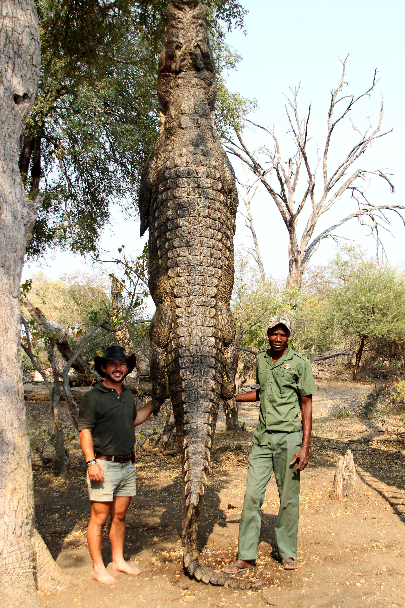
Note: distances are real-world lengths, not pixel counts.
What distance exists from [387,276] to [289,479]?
16.2 metres

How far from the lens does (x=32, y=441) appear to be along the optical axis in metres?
5.89

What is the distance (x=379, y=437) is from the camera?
787 centimetres

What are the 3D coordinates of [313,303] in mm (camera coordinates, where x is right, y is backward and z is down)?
(4581, -19519, -39)

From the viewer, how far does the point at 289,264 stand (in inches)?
917

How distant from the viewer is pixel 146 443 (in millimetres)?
7780

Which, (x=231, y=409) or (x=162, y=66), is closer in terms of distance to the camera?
(x=231, y=409)

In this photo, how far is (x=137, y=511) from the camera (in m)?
4.82

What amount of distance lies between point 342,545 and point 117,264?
477 centimetres

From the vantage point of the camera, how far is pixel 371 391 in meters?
12.2

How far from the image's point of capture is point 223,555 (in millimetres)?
3693

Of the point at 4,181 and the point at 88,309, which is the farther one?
the point at 88,309

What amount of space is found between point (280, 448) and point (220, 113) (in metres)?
8.89

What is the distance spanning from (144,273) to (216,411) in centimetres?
353

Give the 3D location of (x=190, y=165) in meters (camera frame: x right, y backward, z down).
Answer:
(-0.09, -3.57, -1.04)

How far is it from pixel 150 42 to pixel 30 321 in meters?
4.48

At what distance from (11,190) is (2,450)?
165 cm

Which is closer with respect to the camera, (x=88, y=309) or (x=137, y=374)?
(x=137, y=374)

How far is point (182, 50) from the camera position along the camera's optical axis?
3974 millimetres

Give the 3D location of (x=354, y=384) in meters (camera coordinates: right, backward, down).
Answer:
(5.26, -16.49, 2.80)

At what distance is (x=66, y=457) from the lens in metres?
6.24

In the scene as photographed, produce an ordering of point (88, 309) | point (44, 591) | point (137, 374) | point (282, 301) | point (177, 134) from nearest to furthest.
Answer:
point (44, 591), point (177, 134), point (137, 374), point (282, 301), point (88, 309)

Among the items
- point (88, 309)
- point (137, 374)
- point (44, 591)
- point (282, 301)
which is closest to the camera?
point (44, 591)
